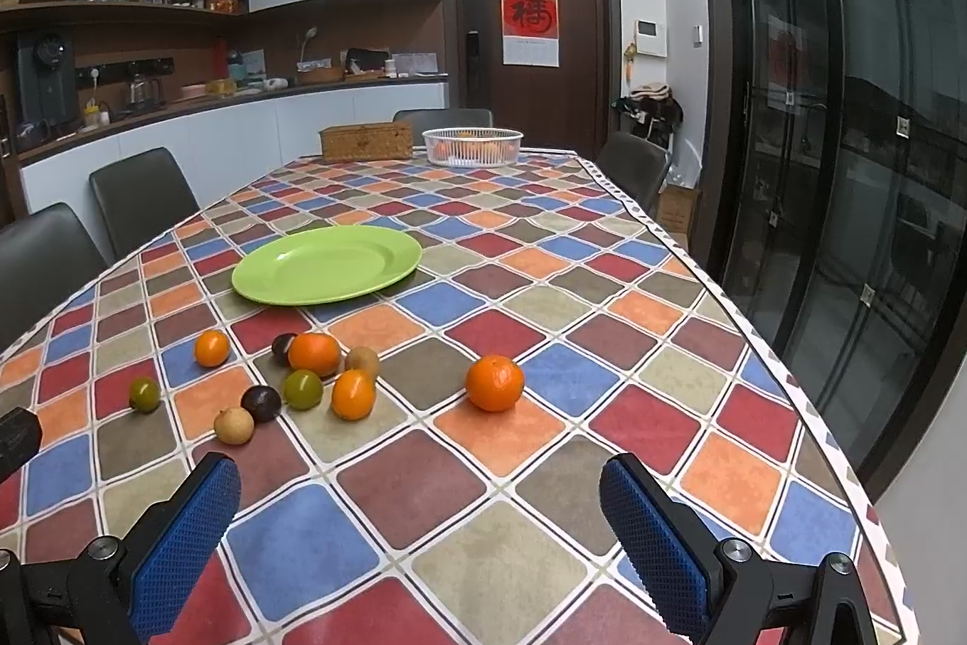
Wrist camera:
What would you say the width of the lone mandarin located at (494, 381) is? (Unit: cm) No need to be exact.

4

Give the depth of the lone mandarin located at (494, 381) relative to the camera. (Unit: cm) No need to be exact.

27

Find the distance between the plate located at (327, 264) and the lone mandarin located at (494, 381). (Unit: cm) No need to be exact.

30

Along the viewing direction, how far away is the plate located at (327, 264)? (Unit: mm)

506

